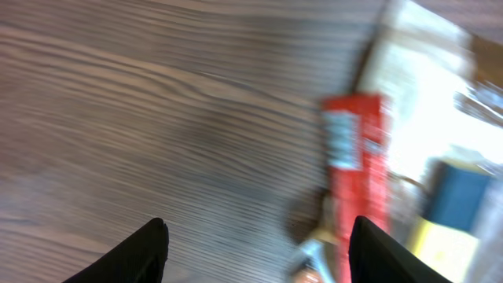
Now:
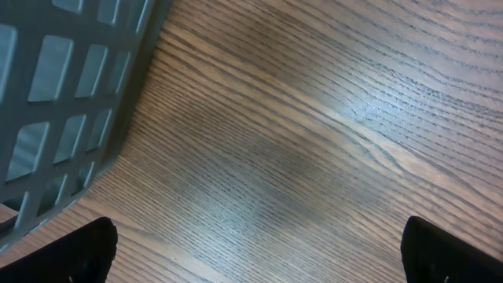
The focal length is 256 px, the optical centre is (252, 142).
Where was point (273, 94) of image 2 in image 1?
[76, 57]
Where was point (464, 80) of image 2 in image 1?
out of view
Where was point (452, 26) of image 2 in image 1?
out of view
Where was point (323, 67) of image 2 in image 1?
[107, 19]
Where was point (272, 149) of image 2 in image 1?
[93, 110]
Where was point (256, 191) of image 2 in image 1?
[95, 154]
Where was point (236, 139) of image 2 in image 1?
[61, 109]
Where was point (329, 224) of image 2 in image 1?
[166, 168]
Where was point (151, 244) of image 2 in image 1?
[28, 231]
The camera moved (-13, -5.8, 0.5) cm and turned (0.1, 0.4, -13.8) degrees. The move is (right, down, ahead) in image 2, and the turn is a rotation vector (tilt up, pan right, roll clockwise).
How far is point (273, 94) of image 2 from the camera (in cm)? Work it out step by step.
In image 1: (76, 57)
Lens distortion: small
With the camera's turn undone = (76, 57) rotated by (-0.1, -0.4, 13.8) degrees = (99, 17)
Shift in x = 99 - 273 = -174 px
Pixels from centre = 99 - 252 = -153 px
Depth = (focal length · move right - pixels from centre · move ahead) / shift = (256 · (-13) - (-153) · 0.5) / (-174) = (-3328 - (-76.5)) / (-174) = -3251.5 / (-174) = 18.7 cm
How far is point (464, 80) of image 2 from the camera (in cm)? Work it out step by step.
In image 1: out of view, so can't triangulate
Depth ≈ 16.2 cm
